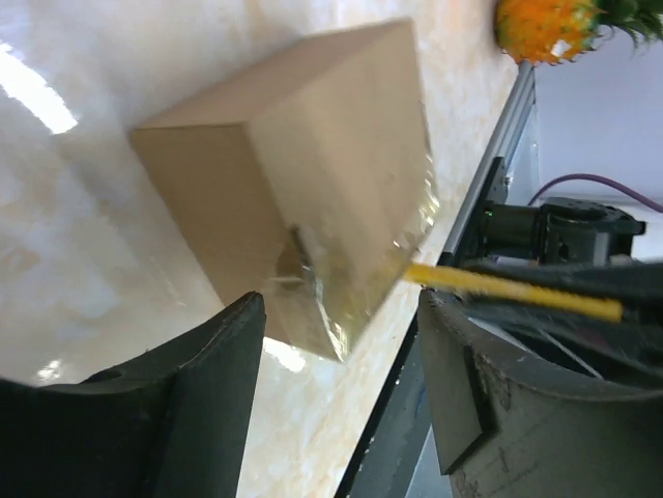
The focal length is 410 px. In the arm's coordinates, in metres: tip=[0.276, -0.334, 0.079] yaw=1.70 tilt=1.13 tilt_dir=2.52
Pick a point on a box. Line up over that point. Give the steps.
Box: at (305, 145)
Spot straight below the gripper: (334, 300)
Error right in the picture ≈ -0.017 m
Error up in the picture ≈ 0.055 m
Picture right, in the arm's axes = (cos(yaw), sin(yaw)) = (cos(1.70), sin(1.70)) = (-0.129, 0.992)
Picture up, in the arm's axes = (-sin(yaw), cos(yaw)) = (-0.992, -0.129)
Move = error right × picture right + error up × picture up = -0.017 × (-0.129, 0.992) + 0.055 × (-0.992, -0.129) = (-0.052, -0.024) m
Goal = tip + move = (0.276, -0.334) + (-0.052, -0.024) = (0.224, -0.358) m
Distance to move = √((-0.052)² + (-0.024)²) = 0.057 m
Lined up already (within 0.02 m)? 0.057 ≥ 0.02, so no
